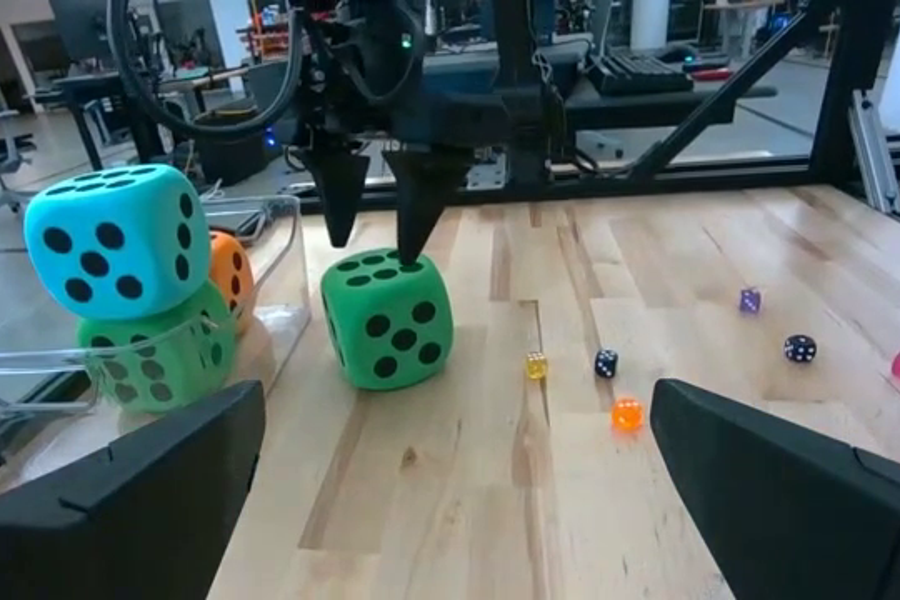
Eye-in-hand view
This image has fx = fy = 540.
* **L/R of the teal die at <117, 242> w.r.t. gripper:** left
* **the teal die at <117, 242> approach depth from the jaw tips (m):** 0.206
